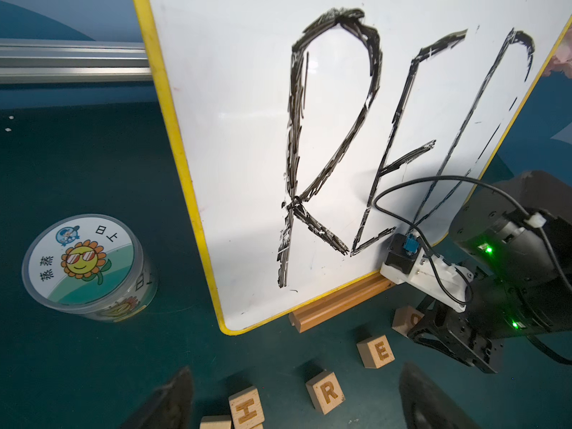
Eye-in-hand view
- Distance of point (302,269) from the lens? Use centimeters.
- 23.1 centimeters
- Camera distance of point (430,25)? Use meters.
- 0.157 meters
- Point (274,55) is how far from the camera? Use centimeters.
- 12.5 centimeters
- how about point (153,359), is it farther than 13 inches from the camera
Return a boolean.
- False
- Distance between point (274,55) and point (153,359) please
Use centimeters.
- 29.1 centimeters
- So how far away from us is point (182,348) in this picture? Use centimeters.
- 26.6 centimeters
